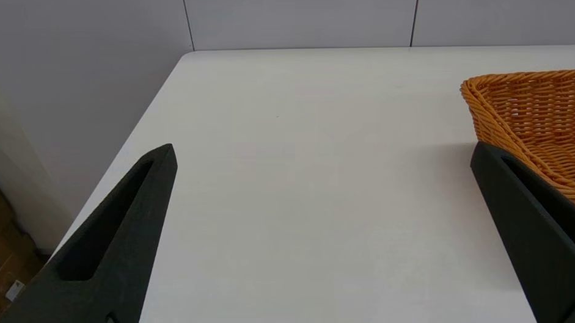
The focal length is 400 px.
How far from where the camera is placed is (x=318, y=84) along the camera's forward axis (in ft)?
2.009

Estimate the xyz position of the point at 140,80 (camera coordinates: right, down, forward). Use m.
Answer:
(-0.283, -0.156, 0.775)

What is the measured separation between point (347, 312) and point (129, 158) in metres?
0.320

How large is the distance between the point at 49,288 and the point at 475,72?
677 mm

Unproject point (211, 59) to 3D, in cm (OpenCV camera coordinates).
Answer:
(-13.3, -17.8, 69.9)

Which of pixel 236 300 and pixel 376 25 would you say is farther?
pixel 376 25

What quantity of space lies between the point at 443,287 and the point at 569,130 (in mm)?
272

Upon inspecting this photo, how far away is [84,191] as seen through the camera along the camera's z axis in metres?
0.969

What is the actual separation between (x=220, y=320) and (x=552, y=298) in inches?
10.72

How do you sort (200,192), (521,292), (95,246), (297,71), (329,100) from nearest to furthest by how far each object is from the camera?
1. (95,246)
2. (521,292)
3. (200,192)
4. (329,100)
5. (297,71)

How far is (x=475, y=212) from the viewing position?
0.390m

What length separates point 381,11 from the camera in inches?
26.64

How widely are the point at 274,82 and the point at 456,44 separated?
1.149 ft

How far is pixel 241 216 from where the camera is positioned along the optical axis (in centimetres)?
39.9

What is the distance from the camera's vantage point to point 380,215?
39.3 cm

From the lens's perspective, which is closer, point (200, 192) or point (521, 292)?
point (521, 292)

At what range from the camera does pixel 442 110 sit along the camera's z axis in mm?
542

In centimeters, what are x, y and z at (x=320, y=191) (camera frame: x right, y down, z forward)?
(3.6, 3.2, 42.4)

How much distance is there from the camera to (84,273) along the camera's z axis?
81 mm

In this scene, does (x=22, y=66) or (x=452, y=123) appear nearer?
(x=452, y=123)

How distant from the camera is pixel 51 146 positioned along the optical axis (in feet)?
2.899

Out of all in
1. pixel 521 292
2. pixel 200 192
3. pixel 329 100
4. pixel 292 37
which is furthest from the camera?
pixel 292 37

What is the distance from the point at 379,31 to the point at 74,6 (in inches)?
20.83
